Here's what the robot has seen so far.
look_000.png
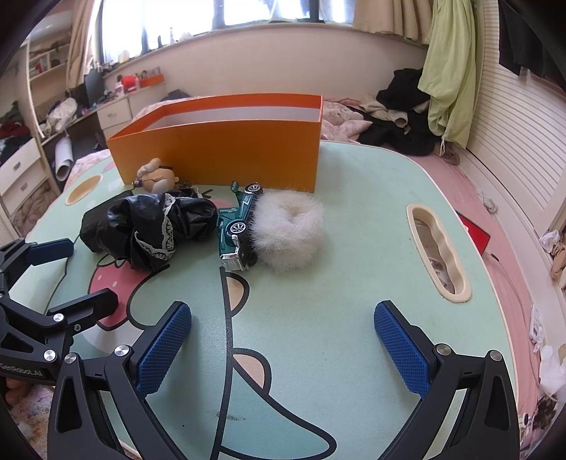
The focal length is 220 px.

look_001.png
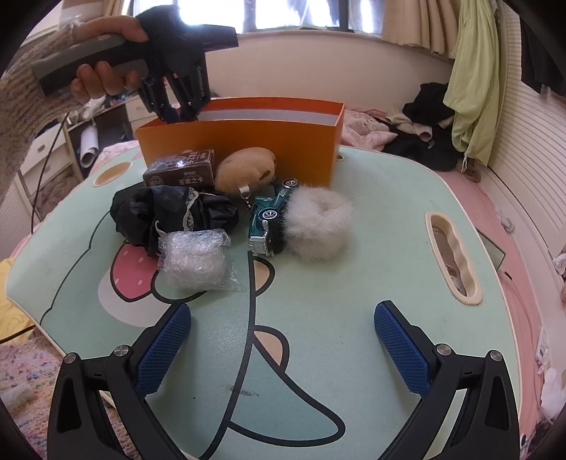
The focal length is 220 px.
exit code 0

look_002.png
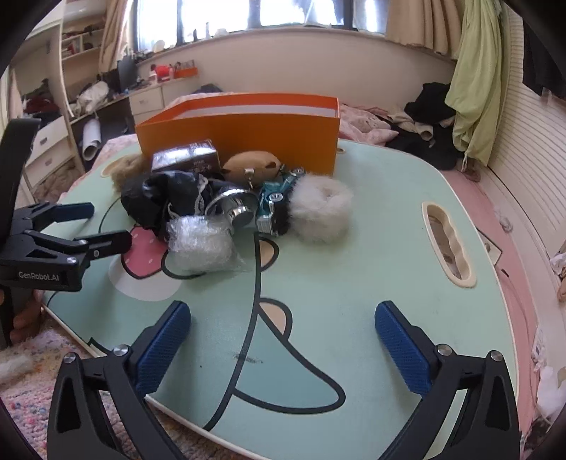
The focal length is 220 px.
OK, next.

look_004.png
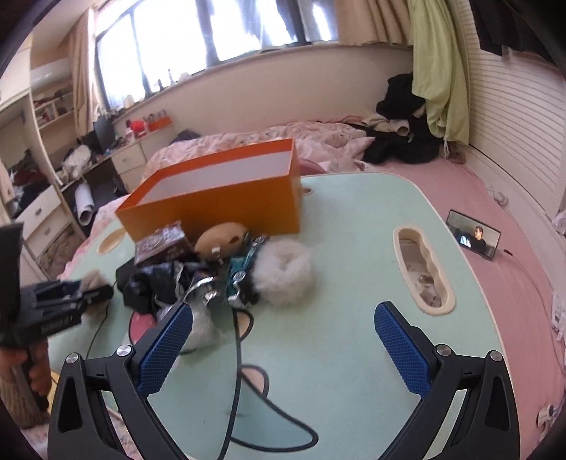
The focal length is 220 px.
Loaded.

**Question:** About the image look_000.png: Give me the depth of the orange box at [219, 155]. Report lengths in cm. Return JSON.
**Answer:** {"answer_cm": 17.9}

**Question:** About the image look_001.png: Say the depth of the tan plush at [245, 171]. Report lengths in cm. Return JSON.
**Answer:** {"answer_cm": 15.4}

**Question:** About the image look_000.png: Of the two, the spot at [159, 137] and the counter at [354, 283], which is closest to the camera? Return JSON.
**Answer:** {"answer": "counter at [354, 283]"}

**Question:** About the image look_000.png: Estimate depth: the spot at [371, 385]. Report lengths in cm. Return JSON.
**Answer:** {"answer_cm": 8.8}

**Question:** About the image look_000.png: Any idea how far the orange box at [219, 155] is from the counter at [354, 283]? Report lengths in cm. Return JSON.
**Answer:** {"answer_cm": 15.4}

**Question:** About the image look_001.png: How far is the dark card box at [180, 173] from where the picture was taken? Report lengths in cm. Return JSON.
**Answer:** {"answer_cm": 15.7}

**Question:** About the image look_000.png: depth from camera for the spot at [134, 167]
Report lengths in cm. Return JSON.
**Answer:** {"answer_cm": 19.8}

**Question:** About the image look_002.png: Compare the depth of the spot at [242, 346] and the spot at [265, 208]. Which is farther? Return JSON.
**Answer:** {"answer": "spot at [265, 208]"}

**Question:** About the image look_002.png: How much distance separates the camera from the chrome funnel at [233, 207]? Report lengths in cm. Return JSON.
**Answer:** {"answer_cm": 13.8}

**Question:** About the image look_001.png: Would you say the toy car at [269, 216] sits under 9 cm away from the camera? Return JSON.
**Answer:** {"answer": false}

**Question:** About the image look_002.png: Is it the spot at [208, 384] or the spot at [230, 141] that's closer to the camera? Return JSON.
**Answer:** {"answer": "spot at [208, 384]"}

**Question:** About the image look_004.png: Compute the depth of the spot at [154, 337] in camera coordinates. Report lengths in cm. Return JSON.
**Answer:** {"answer_cm": 7.1}

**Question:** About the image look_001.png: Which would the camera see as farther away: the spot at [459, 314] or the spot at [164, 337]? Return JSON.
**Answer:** {"answer": "spot at [459, 314]"}

